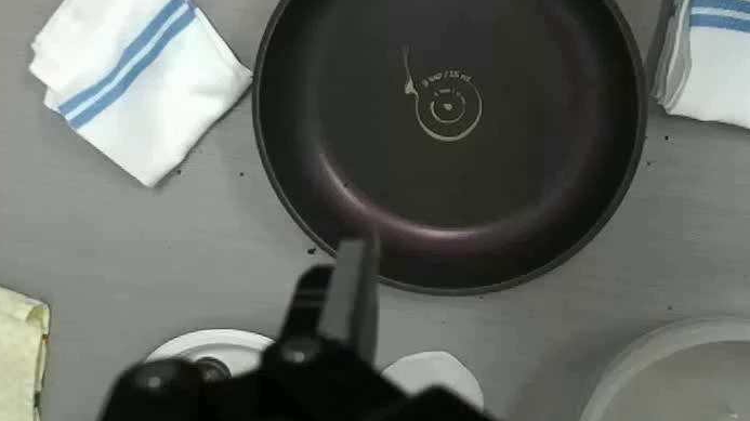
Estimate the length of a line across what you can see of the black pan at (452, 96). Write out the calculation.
Real size ≈ 29.0 cm
Edge pixels: (270, 21), (643, 87)
Size in the image = sqrt((643 - 270)^2 + (87 - 21)^2) = 379 px
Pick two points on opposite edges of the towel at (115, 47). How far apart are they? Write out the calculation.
Real size ≈ 15.9 cm
Edge pixels: (64, 1), (206, 130)
Size in the image = sqrt((206 - 64)^2 + (130 - 1)^2) = 192 px
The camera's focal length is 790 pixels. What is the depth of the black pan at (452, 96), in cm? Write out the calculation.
Distance from the camera = focal length * real size / size in the image = 790 * 29.0 / 379 = 60.4 cm
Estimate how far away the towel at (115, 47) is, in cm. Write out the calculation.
Distance from the camera = focal length * real size / size in the image = 790 * 15.9 / 192 = 65.4 cm
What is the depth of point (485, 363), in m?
0.755
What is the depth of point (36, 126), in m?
0.729
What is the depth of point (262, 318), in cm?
76.1
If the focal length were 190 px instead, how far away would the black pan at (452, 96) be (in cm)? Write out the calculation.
Distance from the camera = focal length * real size / size in the image = 190 * 29.0 / 379 = 14.5 cm
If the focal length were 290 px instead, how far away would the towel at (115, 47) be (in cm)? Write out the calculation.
Distance from the camera = focal length * real size / size in the image = 290 * 15.9 / 192 = 24.0 cm
